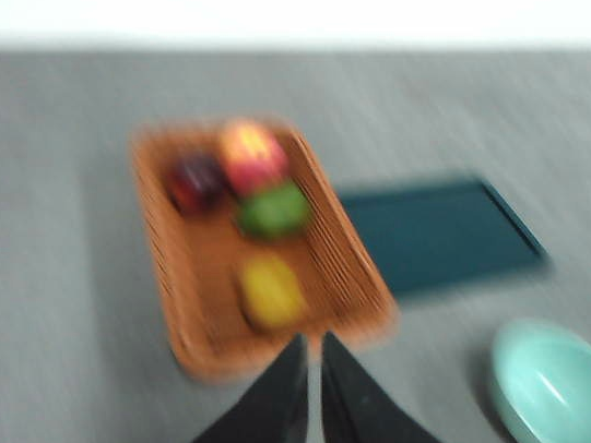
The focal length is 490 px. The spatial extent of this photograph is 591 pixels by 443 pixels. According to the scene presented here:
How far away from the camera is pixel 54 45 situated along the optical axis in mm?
748

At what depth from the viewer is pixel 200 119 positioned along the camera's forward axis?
0.694 metres

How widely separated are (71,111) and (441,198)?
49.7 centimetres

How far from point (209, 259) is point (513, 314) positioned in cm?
33.3

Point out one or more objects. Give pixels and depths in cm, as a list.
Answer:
- plate [438, 234]: 60.0 cm
- mint-teal bowl [569, 397]: 45.6 cm
- yellowish fruit [272, 291]: 43.8 cm

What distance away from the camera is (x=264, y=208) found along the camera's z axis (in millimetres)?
507

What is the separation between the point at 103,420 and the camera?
1.297 ft

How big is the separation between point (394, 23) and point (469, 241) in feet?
1.610

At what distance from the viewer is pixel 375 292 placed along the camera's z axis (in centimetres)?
44.6

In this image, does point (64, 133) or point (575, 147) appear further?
point (575, 147)

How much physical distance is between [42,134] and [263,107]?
0.959ft

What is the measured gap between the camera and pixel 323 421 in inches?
4.50

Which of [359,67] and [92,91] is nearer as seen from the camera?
[92,91]

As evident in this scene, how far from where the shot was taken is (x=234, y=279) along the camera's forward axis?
498 mm

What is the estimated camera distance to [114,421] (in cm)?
39.6

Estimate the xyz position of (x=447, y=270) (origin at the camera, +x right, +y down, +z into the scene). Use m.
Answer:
(0.174, 0.056, 0.560)

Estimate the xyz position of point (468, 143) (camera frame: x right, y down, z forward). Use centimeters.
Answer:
(26.5, -12.0, 75.6)

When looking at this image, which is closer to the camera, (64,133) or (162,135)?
(162,135)
